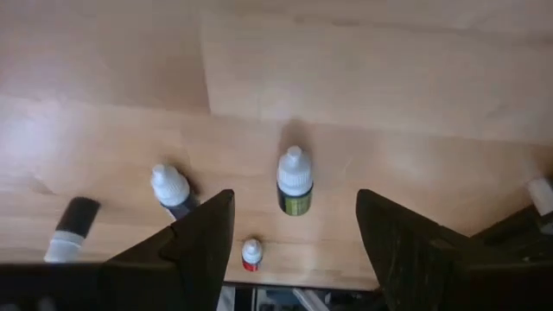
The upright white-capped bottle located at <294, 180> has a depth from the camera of 0.128 meters.
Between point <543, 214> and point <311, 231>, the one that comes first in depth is point <543, 214>.
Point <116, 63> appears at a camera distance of 0.103 meters.
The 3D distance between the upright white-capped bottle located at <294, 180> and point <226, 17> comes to 0.072 meters.
